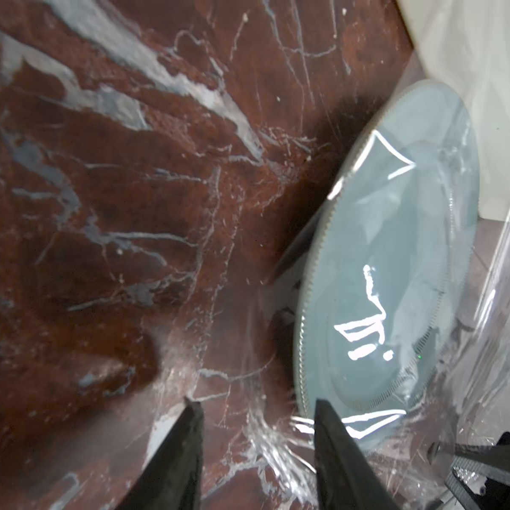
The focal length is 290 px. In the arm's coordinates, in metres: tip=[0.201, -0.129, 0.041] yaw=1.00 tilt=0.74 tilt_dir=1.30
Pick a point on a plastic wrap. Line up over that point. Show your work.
Plastic wrap: pixel (406, 284)
Going straight down, the gripper lands at: (208, 367)
Error right in the picture: about 0.147 m
Error up in the picture: about 0.002 m
Picture right, in the arm's axes = (cos(yaw), sin(yaw)) = (cos(1.00), sin(1.00)) = (0.540, 0.841)
Picture up, in the arm's axes = (-sin(yaw), cos(yaw)) = (-0.841, 0.540)
Move = error right * picture right + error up * picture up = 0.147 * (0.540, 0.841) + 0.002 * (-0.841, 0.540) = (0.078, 0.125) m
Goal = tip + move = (0.201, -0.129) + (0.078, 0.125) = (0.279, -0.004) m
Length of the move = sqrt(0.078^2 + 0.125^2) = 0.147 m
Lined up before moving (within 0.02 m)? 0.147 >= 0.02, so no
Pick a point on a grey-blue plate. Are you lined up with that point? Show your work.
Grey-blue plate: pixel (392, 247)
Going straight down, the gripper lands at: (208, 367)
Error right in the picture: about 0.122 m
Error up in the picture: about 0.031 m
Picture right, in the arm's axes = (cos(yaw), sin(yaw)) = (cos(1.00), sin(1.00)) = (0.540, 0.841)
Picture up, in the arm's axes = (-sin(yaw), cos(yaw)) = (-0.841, 0.540)
Move = error right * picture right + error up * picture up = 0.122 * (0.540, 0.841) + 0.031 * (-0.841, 0.540) = (0.040, 0.119) m
Goal = tip + move = (0.201, -0.129) + (0.040, 0.119) = (0.241, -0.010) m
Length of the move = sqrt(0.040^2 + 0.119^2) = 0.126 m
Lined up (within 0.02 m)? 0.126 >= 0.02, so no
